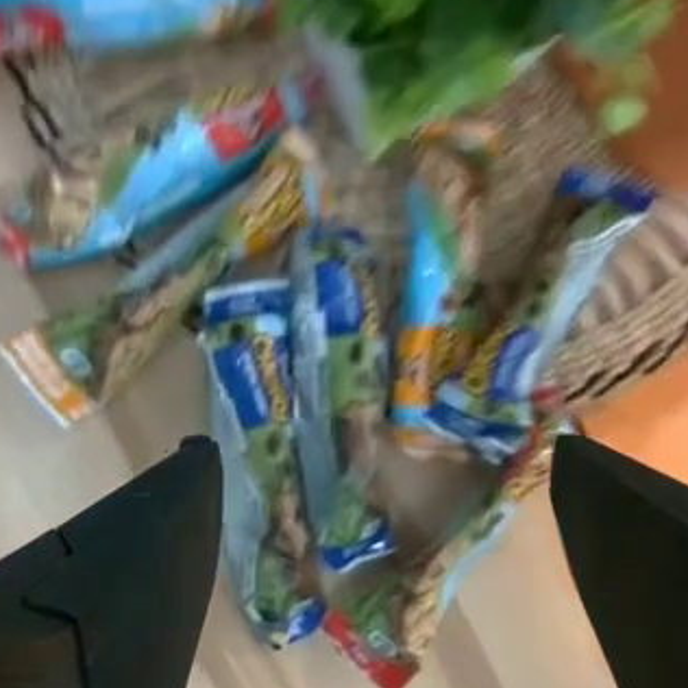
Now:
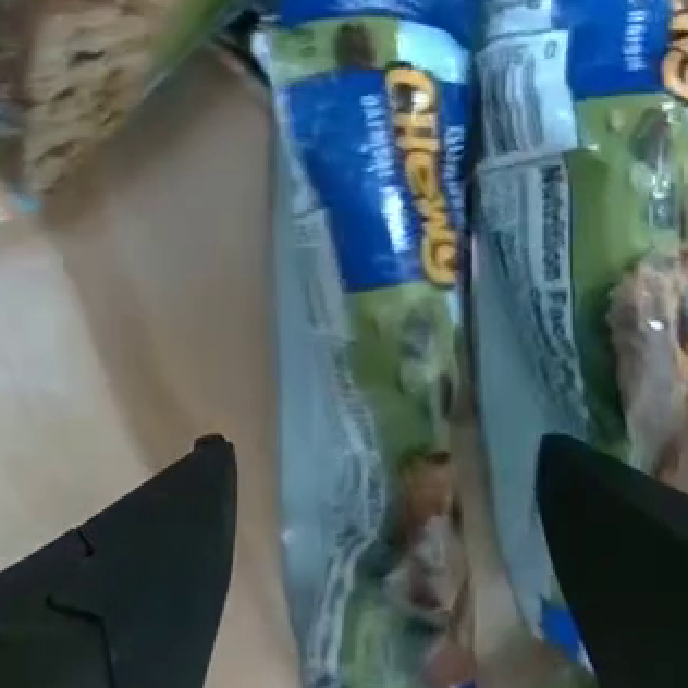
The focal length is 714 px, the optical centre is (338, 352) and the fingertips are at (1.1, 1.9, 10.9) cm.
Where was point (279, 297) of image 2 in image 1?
[215, 433]
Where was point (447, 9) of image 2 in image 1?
[275, 306]
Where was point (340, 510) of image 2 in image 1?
[250, 523]
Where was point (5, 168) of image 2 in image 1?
[94, 394]
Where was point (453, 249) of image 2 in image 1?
[285, 406]
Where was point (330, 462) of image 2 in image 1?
[244, 504]
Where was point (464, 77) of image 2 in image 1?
[284, 332]
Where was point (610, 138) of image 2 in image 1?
[341, 353]
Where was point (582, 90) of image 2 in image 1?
[329, 334]
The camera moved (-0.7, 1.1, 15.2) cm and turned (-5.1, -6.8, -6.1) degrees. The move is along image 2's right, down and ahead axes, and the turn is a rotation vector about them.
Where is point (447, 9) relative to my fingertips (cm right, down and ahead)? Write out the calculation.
In image 1: (275, 306)
Lens distortion: small
With the camera's turn undone = (275, 306) rotated by (5.1, 6.8, 6.1) degrees = (368, 240)
Disparity in y = 240 - 9 = 231 px
Pixels from centre = 240 - 352 = -112 px
Depth = (focal length * move down - pixels from centre * move ahead) / disparity = (714 * 1.1 - (-112) * 15.2) / 231 = (785.4 - (-1702.4)) / 231 = 2487.8 / 231 = 10.8 cm
Right of the camera = (x - centre x) * depth / focal length = (447 - 338) * 10.8 / 714 = 1.6 cm
Down from the camera = (y - centre y) * depth / focal length = (9 - 352) * 10.8 / 714 = -5.2 cm
From the fingertips = (right, down, depth) - fingertips = (1.6, -5.2, 10.8) - (1.1, 1.9, 10.9) = (0.5, -7.1, -0.1) cm
Between the fingers? no
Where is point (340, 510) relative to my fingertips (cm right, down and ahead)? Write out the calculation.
In image 1: (250, 523)
Lens distortion: small
With the camera's turn undone = (250, 523) rotated by (5.1, 6.8, 6.1) degrees = (322, 450)
Disparity in y = 450 - 510 = -60 px
Pixels from centre = 450 - 352 = 98 px
Depth = (focal length * move down - pixels from centre * move ahead) / disparity = (714 * 1.1 - 98 * 15.2) / (-60) = (785.4 - 1489.6) / (-60) = -704.2 / (-60) = 11.7 cm
Right of the camera = (x - centre x) * depth / focal length = (340 - 338) * 11.7 / 714 = 0.0 cm
Down from the camera = (y - centre y) * depth / focal length = (510 - 352) * 11.7 / 714 = 2.6 cm
From the fingertips = (right, down, depth) - fingertips = (0.0, 2.6, 11.7) - (1.1, 1.9, 10.9) = (-1.1, 0.7, 0.8) cm
Between the fingers? maybe
